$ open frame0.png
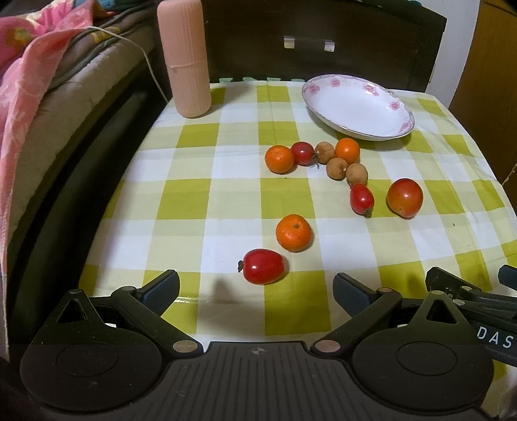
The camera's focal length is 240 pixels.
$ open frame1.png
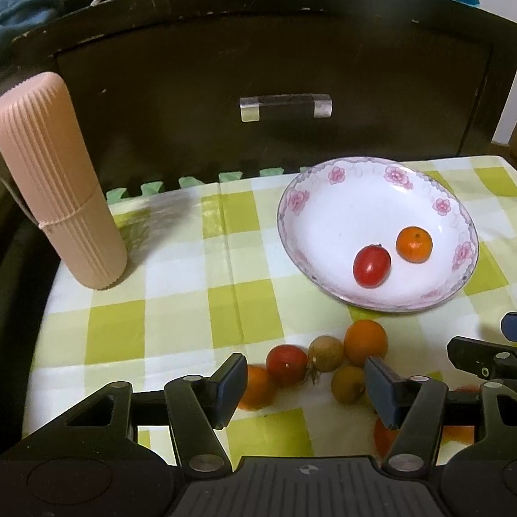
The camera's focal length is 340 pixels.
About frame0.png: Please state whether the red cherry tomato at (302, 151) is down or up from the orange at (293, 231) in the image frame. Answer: up
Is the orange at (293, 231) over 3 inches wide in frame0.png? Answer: no
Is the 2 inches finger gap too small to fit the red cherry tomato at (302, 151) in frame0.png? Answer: no
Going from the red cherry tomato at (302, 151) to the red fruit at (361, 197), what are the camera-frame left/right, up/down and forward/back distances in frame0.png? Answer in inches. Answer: 2.1 inches to the right; 2.2 inches down; 1.5 inches back
